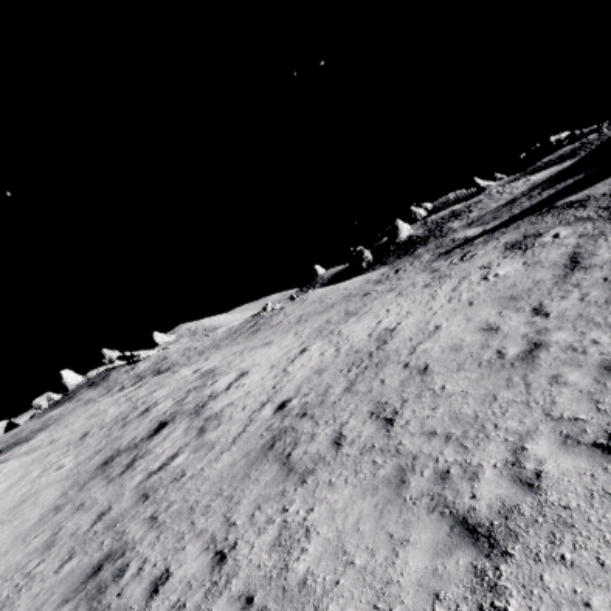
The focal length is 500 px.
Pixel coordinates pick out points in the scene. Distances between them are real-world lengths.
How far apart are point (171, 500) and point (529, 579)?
7669mm

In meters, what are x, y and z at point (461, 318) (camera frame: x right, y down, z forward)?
(4.43, 0.46, 14.08)

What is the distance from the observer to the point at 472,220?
163 feet

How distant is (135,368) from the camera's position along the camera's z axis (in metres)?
41.5

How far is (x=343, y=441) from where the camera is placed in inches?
384

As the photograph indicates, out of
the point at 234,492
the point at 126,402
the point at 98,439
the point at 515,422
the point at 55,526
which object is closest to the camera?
the point at 515,422

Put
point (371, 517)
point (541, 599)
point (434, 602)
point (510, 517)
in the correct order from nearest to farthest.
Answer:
point (541, 599), point (434, 602), point (510, 517), point (371, 517)

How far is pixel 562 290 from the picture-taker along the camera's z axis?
1276 centimetres

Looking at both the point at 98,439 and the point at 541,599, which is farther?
the point at 98,439

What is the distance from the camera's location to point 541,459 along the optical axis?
6681 mm

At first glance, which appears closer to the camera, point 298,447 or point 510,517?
point 510,517

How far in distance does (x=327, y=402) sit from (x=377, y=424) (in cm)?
247

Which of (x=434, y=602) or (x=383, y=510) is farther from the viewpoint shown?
(x=383, y=510)

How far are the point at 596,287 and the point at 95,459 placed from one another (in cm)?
1497

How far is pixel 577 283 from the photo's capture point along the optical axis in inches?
504

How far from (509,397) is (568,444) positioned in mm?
1921

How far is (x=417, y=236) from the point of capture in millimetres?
66651

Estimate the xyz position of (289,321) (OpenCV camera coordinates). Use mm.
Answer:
(-1021, 1220, 31291)

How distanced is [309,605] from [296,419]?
243 inches

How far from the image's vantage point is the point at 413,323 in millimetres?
15749

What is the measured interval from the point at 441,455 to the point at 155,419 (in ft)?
40.5

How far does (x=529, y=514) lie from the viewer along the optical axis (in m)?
5.81

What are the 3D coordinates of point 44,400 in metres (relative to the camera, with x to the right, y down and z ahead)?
(-34.71, 13.05, 65.25)
